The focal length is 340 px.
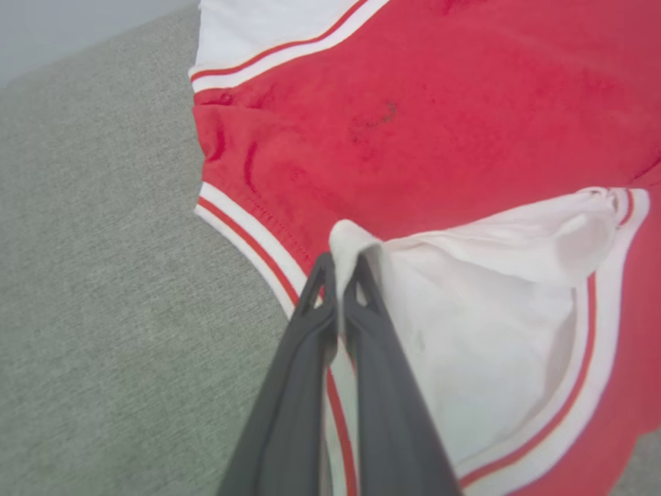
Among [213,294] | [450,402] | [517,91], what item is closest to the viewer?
[450,402]

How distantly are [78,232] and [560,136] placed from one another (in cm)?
25.0

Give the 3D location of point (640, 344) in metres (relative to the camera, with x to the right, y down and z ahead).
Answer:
(0.122, 0.038, 0.121)

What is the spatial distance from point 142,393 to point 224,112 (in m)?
0.138

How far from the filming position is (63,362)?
15.1 centimetres

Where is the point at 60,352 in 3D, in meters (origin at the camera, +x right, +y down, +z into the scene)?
(-0.116, 0.045, 0.152)

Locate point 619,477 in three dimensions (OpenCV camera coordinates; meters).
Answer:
(0.106, 0.085, 0.114)

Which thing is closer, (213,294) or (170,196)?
(213,294)

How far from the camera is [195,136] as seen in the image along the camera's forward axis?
19.1 centimetres

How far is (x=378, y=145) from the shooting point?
171 millimetres

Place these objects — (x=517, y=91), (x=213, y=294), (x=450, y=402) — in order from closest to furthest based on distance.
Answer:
1. (x=450, y=402)
2. (x=213, y=294)
3. (x=517, y=91)

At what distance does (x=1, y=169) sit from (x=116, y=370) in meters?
0.156

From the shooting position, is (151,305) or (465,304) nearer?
(465,304)

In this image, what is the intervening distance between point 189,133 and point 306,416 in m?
0.177

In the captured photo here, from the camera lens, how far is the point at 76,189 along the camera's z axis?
188 mm

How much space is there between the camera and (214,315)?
150 millimetres

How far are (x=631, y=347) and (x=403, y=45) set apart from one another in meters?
0.196

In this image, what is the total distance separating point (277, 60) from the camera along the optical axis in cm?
20.2

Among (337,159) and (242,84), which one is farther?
(242,84)

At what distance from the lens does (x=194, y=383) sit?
140 mm

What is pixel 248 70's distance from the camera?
0.199 metres

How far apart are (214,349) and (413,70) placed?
180 millimetres

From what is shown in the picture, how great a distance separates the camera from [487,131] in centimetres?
16.7
